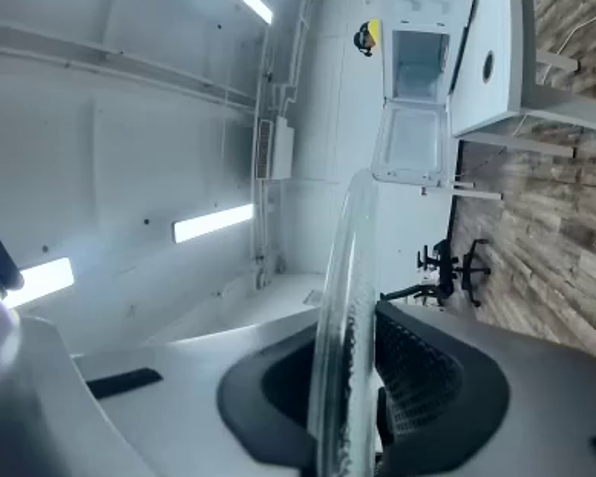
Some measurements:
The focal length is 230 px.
Input: I wonder if the spot at pixel (x=415, y=19) is further away from the camera than the spot at pixel (x=310, y=224). Write 1 for yes and 0 for no.
Output: 0
Input: How far does the spot at pixel (x=293, y=347) sit from the spot at pixel (x=504, y=71)? In cm, please. A rough figure will do. Leave out the unit.
Output: 43
Input: Between the spot at pixel (x=181, y=229) and the spot at pixel (x=275, y=129), how much farther out is the latter? In cm, please. A rough figure will do. Leave out the unit.
Output: 109
Input: How far do you reckon the spot at pixel (x=275, y=129) is from the spot at pixel (x=336, y=169)? In cm, please. A rough figure will do. Leave out the unit.
Output: 122
Input: At what distance from the camera does the spot at pixel (x=293, y=347) appear? In cm, please. A rough figure will do. Leave out the unit.
Output: 8
Input: What is the Euclidean distance between the spot at pixel (x=181, y=229) and the spot at pixel (x=310, y=224)? In cm, please. A rough figure will do. Leave out the unit.
Output: 244
Input: Estimate the distance from the camera to the spot at pixel (x=504, y=71). In cm, please. A rough figure will do. Leave out the unit.
Output: 19
Input: Compute the depth of the spot at pixel (x=336, y=169) in camera coordinates. In cm, please. A rough figure will do. Leave out the unit.
Output: 379
